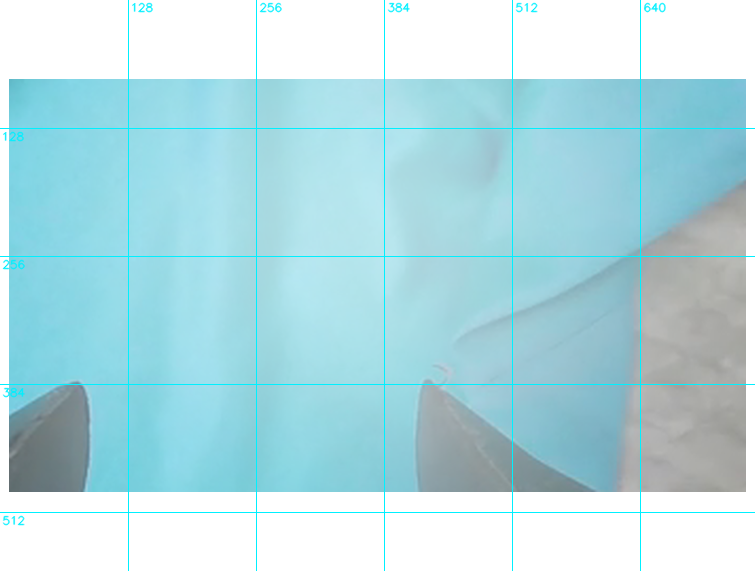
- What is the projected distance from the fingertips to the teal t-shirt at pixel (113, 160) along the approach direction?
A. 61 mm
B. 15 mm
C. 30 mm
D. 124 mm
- D
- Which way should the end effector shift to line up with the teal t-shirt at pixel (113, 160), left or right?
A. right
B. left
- B
